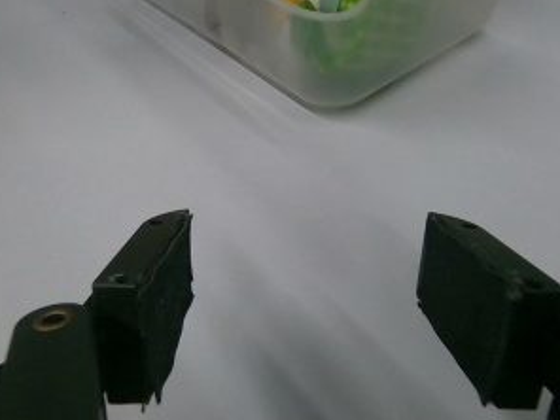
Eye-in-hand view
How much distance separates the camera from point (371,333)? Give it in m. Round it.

0.13 meters.

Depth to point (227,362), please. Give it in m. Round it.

0.13 meters.

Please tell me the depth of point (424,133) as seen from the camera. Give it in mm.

186 millimeters.

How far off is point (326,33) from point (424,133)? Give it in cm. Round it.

6 centimeters.

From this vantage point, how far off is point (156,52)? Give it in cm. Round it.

24 centimeters.

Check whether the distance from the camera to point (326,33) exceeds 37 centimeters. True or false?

False.

